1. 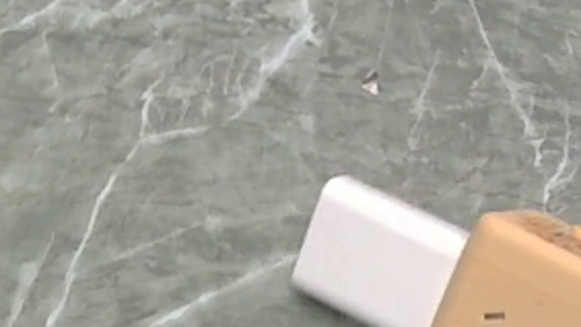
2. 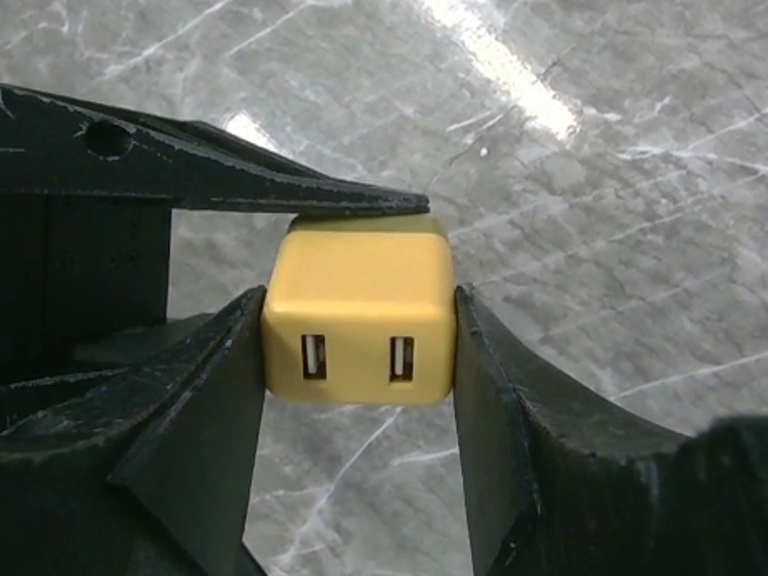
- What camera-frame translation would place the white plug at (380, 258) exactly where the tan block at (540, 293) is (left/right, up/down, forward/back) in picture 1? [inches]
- right 2.2 inches, down 0.5 inches, back 1.1 inches
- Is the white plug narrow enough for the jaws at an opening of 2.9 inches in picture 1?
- yes
